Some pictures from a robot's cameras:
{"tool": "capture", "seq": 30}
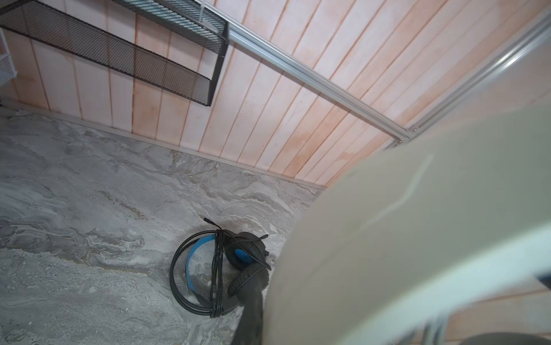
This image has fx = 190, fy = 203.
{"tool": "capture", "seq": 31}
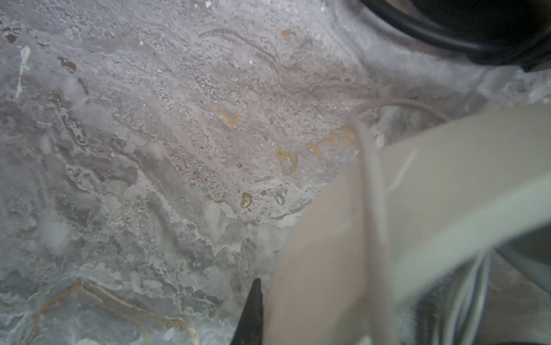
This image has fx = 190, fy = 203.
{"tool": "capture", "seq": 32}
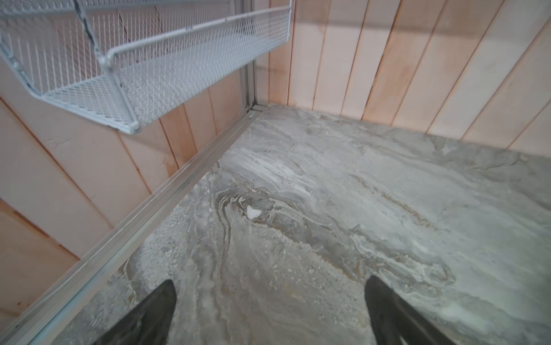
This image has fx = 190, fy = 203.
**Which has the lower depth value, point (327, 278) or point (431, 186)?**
Point (327, 278)

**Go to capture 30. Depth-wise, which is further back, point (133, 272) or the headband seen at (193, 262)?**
The headband seen at (193, 262)

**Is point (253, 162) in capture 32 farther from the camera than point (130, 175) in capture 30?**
Nope

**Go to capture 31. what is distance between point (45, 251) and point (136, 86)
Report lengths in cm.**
Approximately 10.2cm

